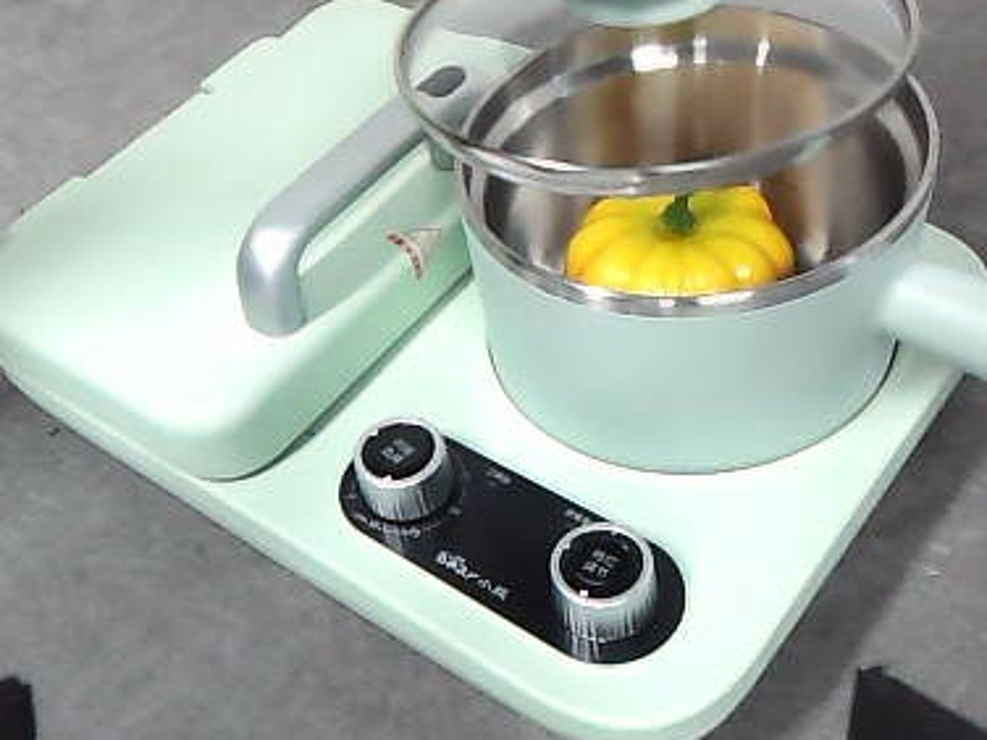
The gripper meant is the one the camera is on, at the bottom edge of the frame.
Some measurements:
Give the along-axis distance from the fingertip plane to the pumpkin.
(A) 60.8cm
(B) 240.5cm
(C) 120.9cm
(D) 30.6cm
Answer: D
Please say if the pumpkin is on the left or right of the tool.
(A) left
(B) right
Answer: B
